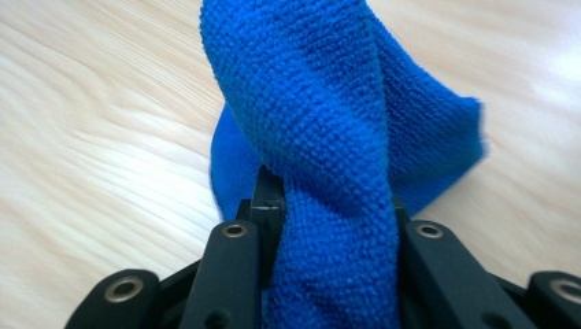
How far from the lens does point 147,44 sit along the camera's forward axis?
21.3cm

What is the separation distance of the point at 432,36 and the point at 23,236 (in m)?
0.281

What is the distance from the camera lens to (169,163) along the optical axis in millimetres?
160

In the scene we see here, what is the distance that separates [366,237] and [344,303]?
0.053 feet

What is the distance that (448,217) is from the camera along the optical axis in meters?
0.146

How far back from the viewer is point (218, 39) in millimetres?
73

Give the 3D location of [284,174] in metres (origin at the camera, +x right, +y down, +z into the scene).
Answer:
(-0.002, 0.003, 0.084)

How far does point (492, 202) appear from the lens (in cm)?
15.2

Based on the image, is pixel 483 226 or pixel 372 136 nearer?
pixel 372 136

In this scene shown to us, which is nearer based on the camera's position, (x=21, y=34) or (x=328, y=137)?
(x=328, y=137)

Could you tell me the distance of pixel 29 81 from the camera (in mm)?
191

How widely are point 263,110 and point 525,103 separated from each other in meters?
0.197

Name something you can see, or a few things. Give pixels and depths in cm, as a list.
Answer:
- cloth [329, 156]: 7.2 cm

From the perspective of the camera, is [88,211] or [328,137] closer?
[328,137]

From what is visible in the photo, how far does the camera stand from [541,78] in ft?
0.663

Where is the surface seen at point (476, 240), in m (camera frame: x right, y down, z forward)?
(0.089, 0.036, 0.141)

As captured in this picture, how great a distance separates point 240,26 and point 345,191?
1.87 inches

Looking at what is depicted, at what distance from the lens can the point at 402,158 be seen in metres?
0.106
